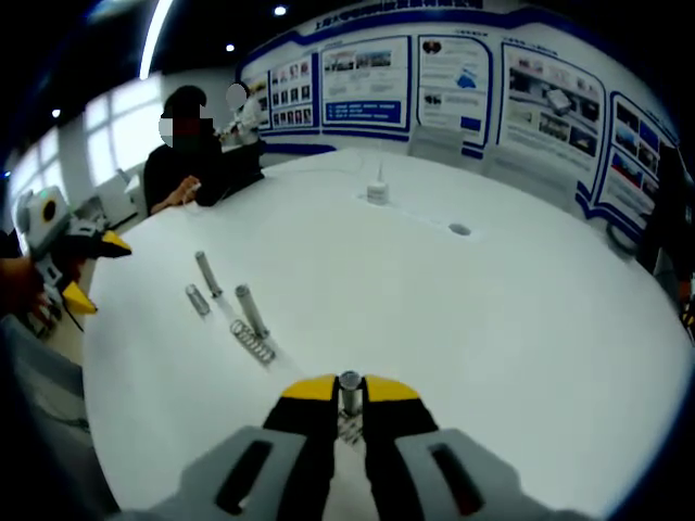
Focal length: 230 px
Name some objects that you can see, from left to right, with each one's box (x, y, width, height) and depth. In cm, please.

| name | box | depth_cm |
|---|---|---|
| black laptop | [195, 147, 70, 59] | 51.7 |
| metal spring | [230, 319, 46, 46] | 18.4 |
| blue white poster | [270, 55, 44, 74] | 244.4 |
| metal spring | [338, 410, 25, 37] | 13.3 |

